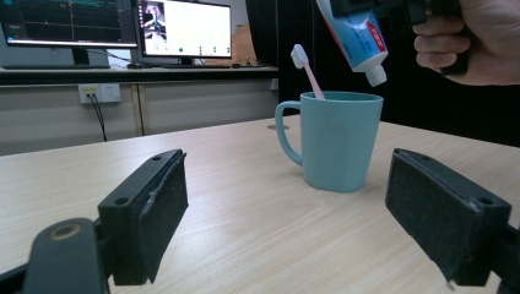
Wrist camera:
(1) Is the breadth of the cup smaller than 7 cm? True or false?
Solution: False
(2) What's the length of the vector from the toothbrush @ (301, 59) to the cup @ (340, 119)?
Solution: 11.3 cm
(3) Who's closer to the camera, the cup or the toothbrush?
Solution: The cup
